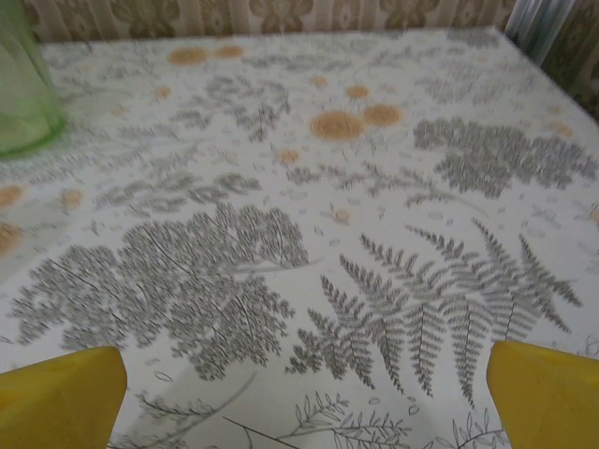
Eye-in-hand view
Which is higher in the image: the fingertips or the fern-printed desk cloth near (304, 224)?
The fern-printed desk cloth near (304, 224).

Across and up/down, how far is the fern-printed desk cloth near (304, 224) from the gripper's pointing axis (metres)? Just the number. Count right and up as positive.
(0.001, -0.024)

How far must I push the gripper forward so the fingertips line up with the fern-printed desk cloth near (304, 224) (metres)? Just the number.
0.134

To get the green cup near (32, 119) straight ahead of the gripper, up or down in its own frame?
up

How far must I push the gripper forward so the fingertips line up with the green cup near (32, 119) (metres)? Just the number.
0.185

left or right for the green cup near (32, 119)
left

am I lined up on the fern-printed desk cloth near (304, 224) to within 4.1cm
Yes.

